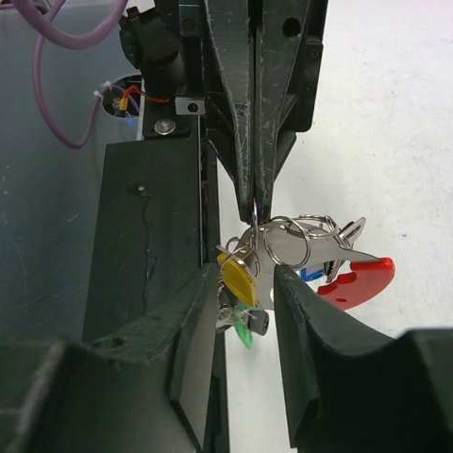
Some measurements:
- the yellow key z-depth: 7in
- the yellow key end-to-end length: 1in
